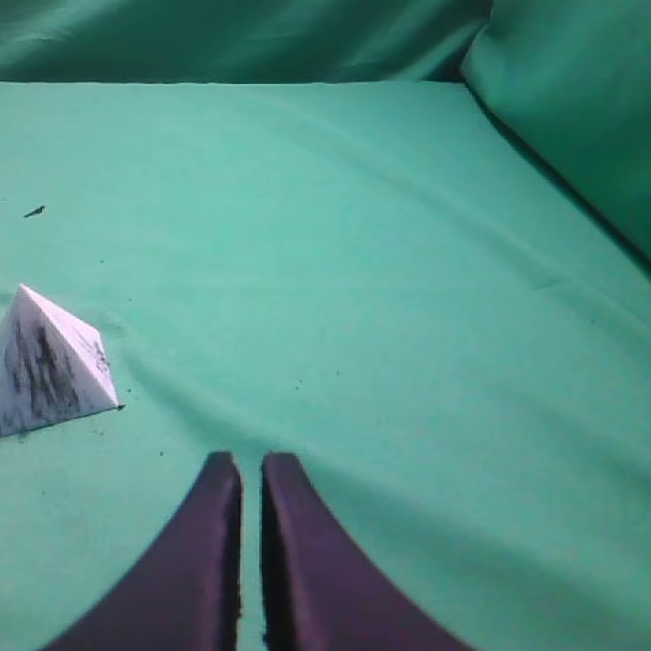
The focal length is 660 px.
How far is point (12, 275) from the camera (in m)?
0.408
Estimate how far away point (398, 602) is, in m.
0.072
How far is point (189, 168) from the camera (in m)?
0.525
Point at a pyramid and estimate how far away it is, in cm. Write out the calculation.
Position in the image: (45, 366)
Endpoints: (19, 290), (53, 424)
Span in pixels = √((53 - 19)² + (424 - 290)²) = 138 px
Physical span ≈ 6.5 cm
Depth = focal length × physical span / span in pixels = 660 × 6.5 / 138 = 31.1 cm
